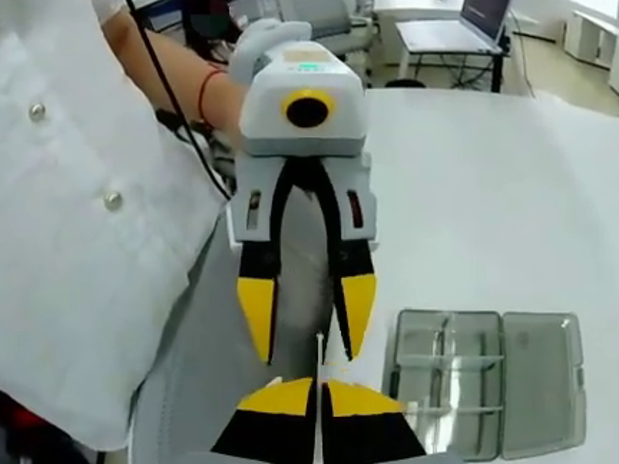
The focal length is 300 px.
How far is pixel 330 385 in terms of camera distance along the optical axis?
0.337ft

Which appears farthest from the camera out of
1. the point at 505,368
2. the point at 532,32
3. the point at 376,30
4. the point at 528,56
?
the point at 532,32

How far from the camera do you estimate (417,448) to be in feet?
0.190

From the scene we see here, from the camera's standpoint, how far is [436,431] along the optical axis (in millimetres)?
250

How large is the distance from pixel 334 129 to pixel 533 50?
15.070ft

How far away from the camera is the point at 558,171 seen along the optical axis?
43.4 cm

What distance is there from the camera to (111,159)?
179 millimetres

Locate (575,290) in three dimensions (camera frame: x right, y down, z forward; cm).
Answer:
(37.3, 7.7, 29.7)

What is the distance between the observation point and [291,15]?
2.815 meters

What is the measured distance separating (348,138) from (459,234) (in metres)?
0.303

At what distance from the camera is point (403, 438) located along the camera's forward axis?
0.209 ft

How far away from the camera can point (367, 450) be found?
6.1 cm

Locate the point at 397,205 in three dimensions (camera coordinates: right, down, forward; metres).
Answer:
(0.139, -0.043, 0.463)

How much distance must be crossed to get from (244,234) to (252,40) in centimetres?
11.9

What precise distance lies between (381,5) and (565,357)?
2.360 m

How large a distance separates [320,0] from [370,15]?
60.8 centimetres

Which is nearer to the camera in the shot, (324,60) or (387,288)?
(324,60)

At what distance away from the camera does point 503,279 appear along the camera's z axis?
1.121 feet

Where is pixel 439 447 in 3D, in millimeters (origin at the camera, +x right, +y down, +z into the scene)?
(135, 226, 237)

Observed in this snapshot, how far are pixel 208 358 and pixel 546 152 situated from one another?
0.688 m

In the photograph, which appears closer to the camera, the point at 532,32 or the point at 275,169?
the point at 275,169

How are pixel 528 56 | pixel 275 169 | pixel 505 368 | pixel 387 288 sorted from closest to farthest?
pixel 275 169
pixel 505 368
pixel 387 288
pixel 528 56

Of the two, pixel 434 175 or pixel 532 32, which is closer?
pixel 434 175
